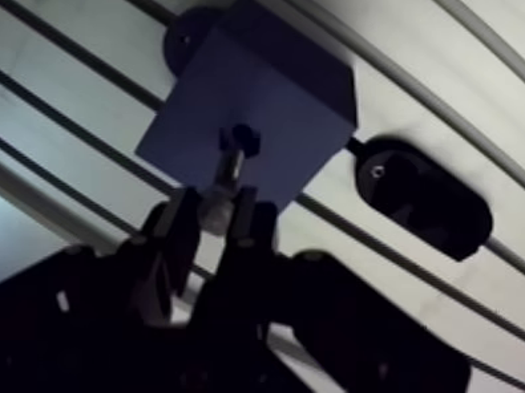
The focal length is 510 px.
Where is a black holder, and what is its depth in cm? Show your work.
Location: (419, 194)
Edge pixels: (396, 222), (438, 164)
Apparent size = √((438 - 396)² + (222 - 164)²) = 72 px
Real size ≈ 4.5 cm
Distance = focal length × real size / apparent size = 510 × 4.5 / 72 = 31.9 cm
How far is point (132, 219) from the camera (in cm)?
34.1
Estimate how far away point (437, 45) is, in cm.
26.8
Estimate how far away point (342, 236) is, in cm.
33.8
